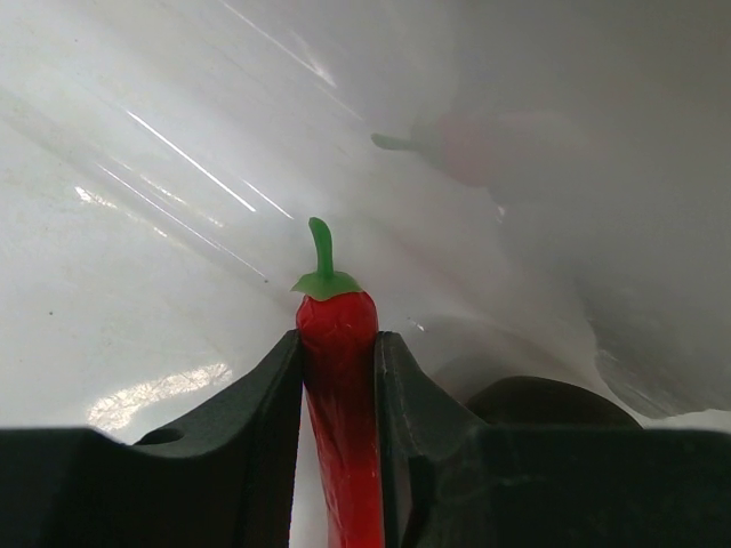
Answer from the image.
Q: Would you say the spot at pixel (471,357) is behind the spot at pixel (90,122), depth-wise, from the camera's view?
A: yes
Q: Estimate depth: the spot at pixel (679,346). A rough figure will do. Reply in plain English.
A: The spot at pixel (679,346) sits about 19 cm away.
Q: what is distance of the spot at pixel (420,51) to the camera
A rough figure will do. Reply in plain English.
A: 15 cm from the camera.
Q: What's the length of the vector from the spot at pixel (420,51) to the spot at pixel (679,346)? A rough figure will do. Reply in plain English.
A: ~14 cm
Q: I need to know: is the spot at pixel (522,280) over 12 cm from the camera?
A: yes
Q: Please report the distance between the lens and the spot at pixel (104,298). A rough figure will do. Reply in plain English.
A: About 15 cm from the camera.
